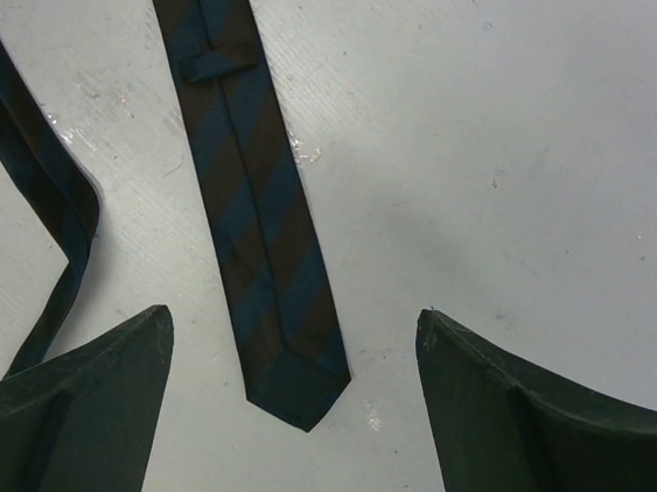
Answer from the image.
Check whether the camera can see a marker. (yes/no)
no
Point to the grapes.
no grapes in view
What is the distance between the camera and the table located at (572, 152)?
316 mm
